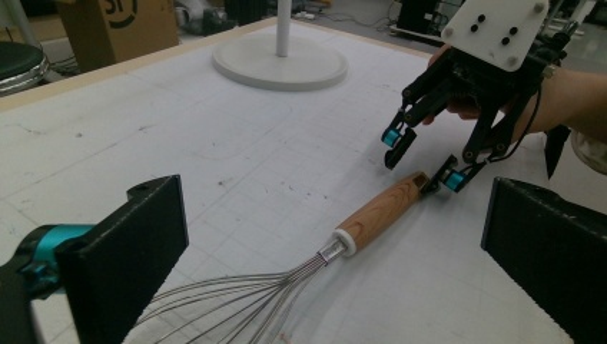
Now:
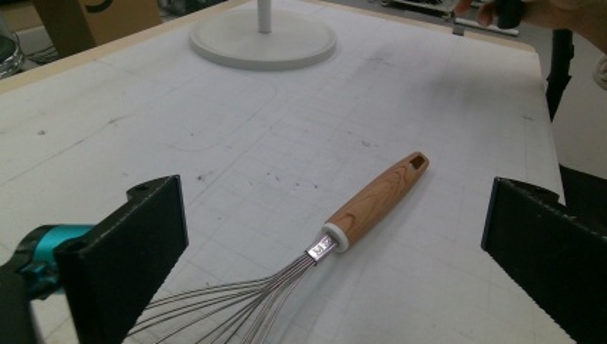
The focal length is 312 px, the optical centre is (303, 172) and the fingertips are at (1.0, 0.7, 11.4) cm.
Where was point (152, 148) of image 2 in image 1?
[178, 154]
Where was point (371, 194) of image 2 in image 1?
[378, 206]
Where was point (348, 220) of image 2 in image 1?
[357, 227]
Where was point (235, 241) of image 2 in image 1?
[252, 240]
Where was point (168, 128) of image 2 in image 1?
[192, 137]
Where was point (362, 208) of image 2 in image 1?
[370, 218]
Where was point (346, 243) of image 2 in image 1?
[354, 248]
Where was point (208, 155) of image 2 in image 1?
[228, 163]
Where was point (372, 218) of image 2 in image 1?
[378, 228]
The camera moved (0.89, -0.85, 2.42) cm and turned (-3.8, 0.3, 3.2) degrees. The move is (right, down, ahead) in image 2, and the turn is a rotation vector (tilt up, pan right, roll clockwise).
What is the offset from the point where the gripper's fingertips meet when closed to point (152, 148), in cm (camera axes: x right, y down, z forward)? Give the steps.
In image 1: (178, 154)
Lens distortion: small
With the camera's turn undone = (178, 154) rotated by (3.8, -0.3, -3.2) degrees = (174, 140)
Shift in x = 174 - 152 = 22 px
Pixels from centre = 174 - 303 = -129 px
Depth = (focal length × move right - pixels from centre × move ahead) / shift = (312 × 0.89 - (-129) × 2.42) / 22 = (277.68 - (-312.18)) / 22 = 589.86 / 22 = 26.8 cm
Right of the camera = (x - centre x) × depth / focal length = (152 - 303) × 26.8 / 312 = -13.0 cm
Down from the camera = (y - centre y) × depth / focal length = (148 - 172) × 26.8 / 312 = -2.1 cm
From the fingertips = (right, down, depth) - fingertips = (-13.0, -2.1, 26.8) - (1.0, 0.7, 11.4) = (-14.0, -2.8, 15.4) cm
Would closing now pinch that exact spot? no
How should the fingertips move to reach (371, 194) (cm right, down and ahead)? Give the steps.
In image 1: (378, 206)
Lens distortion: small
With the camera's turn undone = (378, 206) rotated by (3.8, -0.3, -3.2) degrees = (377, 181)
Shift in y = 181 - 194 = -13 px
Pixels from centre = 181 - 172 = 9 px
Depth = (focal length × move down - pixels from centre × move ahead) / shift = (312 × (-0.85) - 9 × 2.42) / (-13) = (-265.2 - 21.78) / (-13) = -286.98 / (-13) = 22.1 cm
Right of the camera = (x - centre x) × depth / focal length = (371 - 303) × 22.1 / 312 = 4.8 cm
Down from the camera = (y - centre y) × depth / focal length = (194 - 172) × 22.1 / 312 = 1.6 cm
From the fingertips = (right, down, depth) - fingertips = (4.8, 1.6, 22.1) - (1.0, 0.7, 11.4) = (3.8, 0.9, 10.7) cm
Would closing now pinch that exact spot? no
